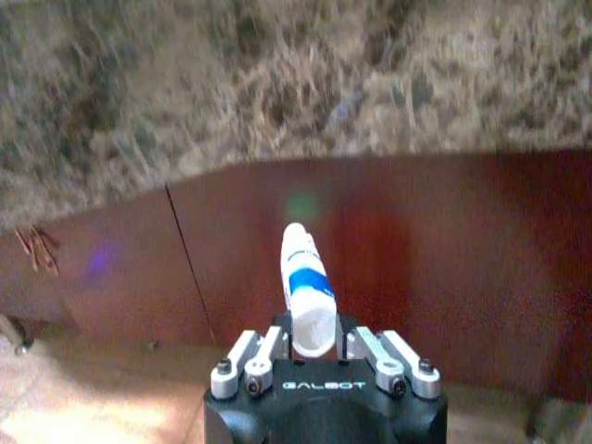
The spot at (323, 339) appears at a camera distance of 20.3 centimetres.
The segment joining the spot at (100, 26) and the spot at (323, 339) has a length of 34.1 centimetres.
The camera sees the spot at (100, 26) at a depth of 32.3 centimetres.
